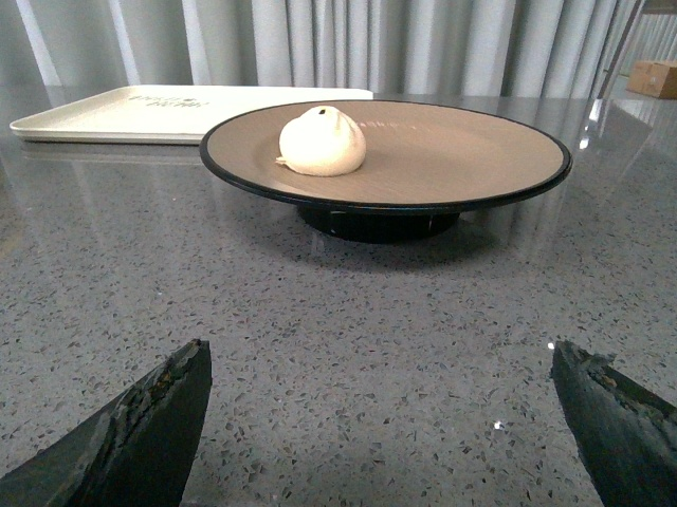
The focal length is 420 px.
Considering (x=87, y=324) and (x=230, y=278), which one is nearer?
(x=87, y=324)

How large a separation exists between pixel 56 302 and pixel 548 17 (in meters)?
0.733

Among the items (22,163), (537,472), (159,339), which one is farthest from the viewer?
(22,163)

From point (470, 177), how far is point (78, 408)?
0.249m

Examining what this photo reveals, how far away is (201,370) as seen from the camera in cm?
9.6

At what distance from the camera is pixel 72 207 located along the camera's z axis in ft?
0.987

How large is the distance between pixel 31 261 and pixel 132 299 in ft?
0.269

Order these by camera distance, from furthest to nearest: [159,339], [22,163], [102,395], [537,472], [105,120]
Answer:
[105,120] → [22,163] → [159,339] → [102,395] → [537,472]

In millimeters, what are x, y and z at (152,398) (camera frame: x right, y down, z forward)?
(-34, 26, 76)

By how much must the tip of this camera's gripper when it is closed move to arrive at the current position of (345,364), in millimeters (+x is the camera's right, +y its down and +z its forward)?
(-5, 19, 65)

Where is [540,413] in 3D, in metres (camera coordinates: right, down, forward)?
(0.070, 0.054, 0.145)

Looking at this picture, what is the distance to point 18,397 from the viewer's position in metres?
0.152

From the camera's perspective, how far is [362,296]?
206 millimetres

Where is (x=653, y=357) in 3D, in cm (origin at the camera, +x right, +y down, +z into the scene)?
(12.8, 4.0, 16.9)

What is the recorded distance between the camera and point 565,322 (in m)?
0.188

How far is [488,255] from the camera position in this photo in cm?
24.0

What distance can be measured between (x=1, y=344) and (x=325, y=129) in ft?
0.647

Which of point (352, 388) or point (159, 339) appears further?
point (159, 339)

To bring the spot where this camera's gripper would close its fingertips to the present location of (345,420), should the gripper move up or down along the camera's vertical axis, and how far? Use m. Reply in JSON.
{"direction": "down", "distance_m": 0.033}

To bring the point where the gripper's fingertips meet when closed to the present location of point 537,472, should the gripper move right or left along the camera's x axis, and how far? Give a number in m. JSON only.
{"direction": "right", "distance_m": 0.052}

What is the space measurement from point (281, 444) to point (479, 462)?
0.062m

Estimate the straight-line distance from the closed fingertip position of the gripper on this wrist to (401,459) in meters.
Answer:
0.052

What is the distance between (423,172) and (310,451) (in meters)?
0.216

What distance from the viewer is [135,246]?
0.817 ft

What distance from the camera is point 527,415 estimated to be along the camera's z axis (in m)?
0.144

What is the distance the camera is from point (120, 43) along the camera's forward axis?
0.701 metres

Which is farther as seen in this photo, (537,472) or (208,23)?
(208,23)
